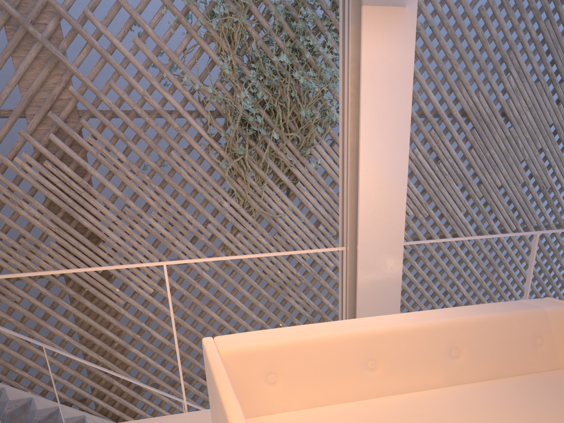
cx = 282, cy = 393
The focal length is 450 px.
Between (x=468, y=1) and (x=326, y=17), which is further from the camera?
(x=468, y=1)

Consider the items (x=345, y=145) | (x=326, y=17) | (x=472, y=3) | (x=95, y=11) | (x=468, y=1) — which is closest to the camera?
(x=345, y=145)

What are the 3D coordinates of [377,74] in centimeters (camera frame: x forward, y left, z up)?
(119, -25, 84)

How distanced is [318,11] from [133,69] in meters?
1.55

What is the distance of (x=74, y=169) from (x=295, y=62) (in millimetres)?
1344

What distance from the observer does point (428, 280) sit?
3.35 meters

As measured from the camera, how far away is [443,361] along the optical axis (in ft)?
3.61

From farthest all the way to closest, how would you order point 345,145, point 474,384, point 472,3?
1. point 472,3
2. point 345,145
3. point 474,384

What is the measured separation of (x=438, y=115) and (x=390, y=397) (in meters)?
2.83

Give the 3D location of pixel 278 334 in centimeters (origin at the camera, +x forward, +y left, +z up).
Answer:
(106, 1, 14)

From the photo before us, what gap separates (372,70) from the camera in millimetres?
1180

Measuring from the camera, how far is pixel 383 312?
1454mm

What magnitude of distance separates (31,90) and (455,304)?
305 cm

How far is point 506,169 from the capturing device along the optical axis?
325 centimetres

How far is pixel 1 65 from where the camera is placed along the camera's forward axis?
2.14 meters

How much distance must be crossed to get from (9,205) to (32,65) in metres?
0.67

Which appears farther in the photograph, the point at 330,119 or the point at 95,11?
the point at 95,11

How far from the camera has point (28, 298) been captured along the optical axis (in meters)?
2.47

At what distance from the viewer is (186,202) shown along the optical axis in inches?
104

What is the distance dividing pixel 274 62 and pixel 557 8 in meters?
2.02

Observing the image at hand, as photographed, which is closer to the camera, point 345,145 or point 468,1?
point 345,145

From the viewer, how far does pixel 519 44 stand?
4.08m

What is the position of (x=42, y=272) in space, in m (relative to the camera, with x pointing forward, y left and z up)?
(1.26, 0.66, 0.34)
